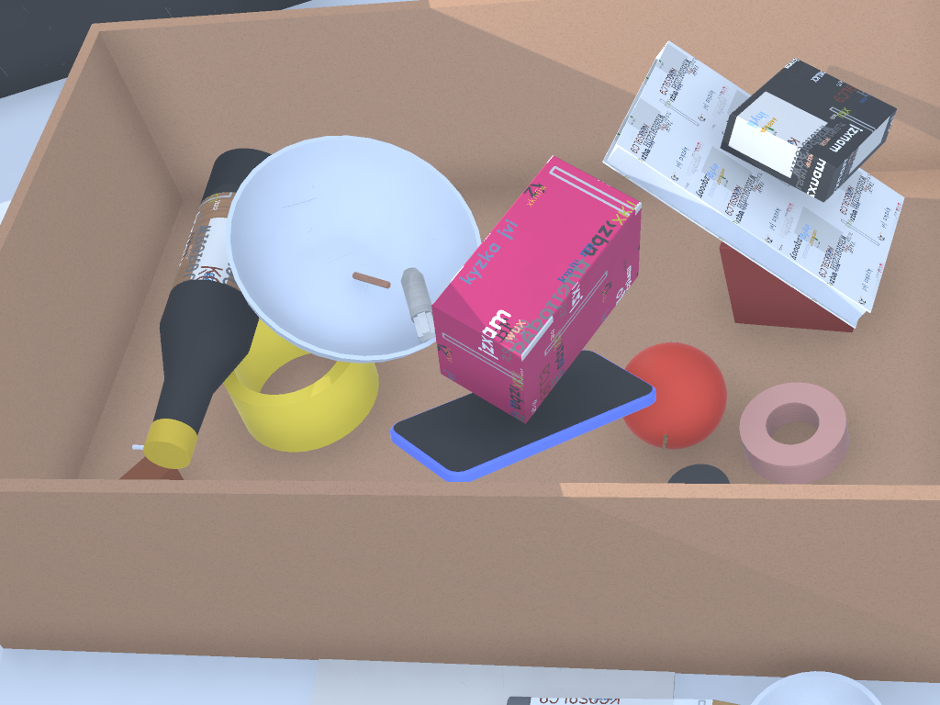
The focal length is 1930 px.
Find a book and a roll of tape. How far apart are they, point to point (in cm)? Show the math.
Book: at (749, 197), depth ≈ 113.1 cm
Roll of tape: at (801, 455), depth ≈ 114.3 cm
Gap across the image ≈ 15.5 cm
Depth gap = 114.3 - 113.1 = 1.2 cm
Distance = sqrt(gap across the image^2 + depth gap^2) = sqrt(15.5^2 + 1.2^2) = 15.5 cm
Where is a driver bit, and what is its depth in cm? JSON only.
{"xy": [371, 280], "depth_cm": 122.8}
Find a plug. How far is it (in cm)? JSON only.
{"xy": [419, 303], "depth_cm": 118.3}
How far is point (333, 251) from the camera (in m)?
1.248
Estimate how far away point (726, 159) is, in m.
1.143
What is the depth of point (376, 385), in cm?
128.2
